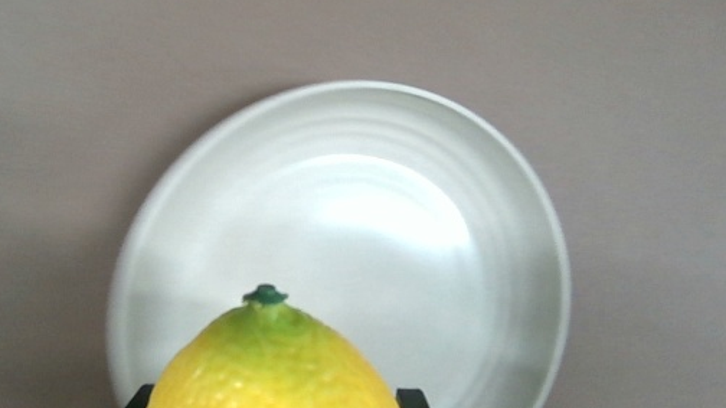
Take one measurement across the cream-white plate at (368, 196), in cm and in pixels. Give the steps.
Physical span ≈ 19.1 cm
Edge pixels: (133, 225), (568, 288)
Apparent span = √((568 − 133)² + (288 − 225)²) = 440 px
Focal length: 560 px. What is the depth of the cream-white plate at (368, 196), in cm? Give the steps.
Distance = focal length × physical span / apparent span = 560 × 19.1 / 440 = 24.3 cm
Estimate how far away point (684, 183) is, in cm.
29.4
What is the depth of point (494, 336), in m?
0.252
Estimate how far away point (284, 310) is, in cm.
12.3
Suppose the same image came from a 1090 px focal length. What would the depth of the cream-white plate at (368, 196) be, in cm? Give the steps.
Distance = focal length × physical span / apparent span = 1090 × 19.1 / 440 = 47.3 cm
